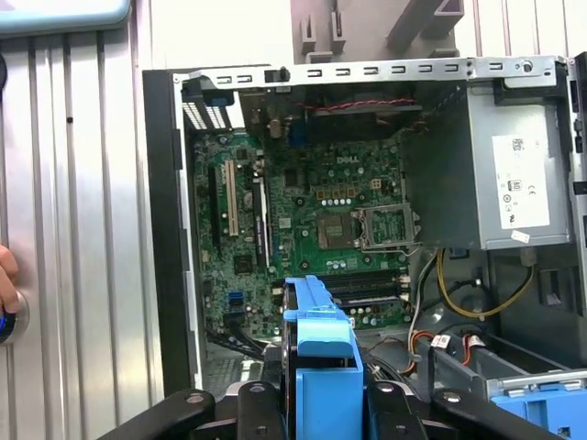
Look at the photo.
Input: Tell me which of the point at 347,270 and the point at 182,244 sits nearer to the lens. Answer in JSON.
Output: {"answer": "point at 182,244"}
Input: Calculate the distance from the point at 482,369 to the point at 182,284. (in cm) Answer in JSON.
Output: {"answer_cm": 31.1}
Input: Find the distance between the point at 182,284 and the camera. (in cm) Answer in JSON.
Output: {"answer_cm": 26.6}
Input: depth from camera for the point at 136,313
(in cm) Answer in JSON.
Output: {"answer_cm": 43.3}
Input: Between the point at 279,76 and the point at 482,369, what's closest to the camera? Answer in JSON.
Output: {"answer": "point at 279,76"}
